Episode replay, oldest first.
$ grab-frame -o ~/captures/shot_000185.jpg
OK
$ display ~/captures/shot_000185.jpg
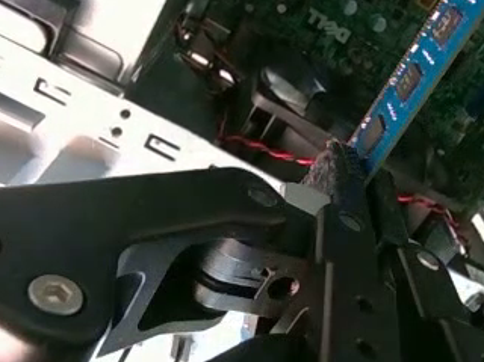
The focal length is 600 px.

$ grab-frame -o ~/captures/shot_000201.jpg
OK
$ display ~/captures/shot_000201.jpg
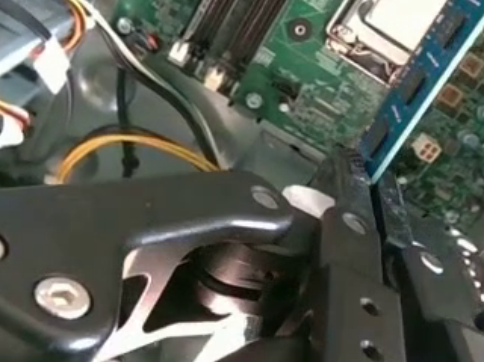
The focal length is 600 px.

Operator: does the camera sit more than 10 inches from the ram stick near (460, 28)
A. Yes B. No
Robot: B. No
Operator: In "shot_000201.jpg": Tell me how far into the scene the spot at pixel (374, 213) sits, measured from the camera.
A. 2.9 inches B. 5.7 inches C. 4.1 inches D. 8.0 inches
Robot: B. 5.7 inches
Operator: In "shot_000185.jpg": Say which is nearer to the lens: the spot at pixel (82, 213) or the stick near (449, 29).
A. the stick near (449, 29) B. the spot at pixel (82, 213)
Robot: B. the spot at pixel (82, 213)
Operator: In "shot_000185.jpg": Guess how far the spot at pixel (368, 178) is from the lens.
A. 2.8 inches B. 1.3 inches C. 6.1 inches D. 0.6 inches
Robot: C. 6.1 inches
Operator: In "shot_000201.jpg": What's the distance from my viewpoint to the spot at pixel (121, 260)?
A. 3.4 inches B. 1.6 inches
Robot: A. 3.4 inches
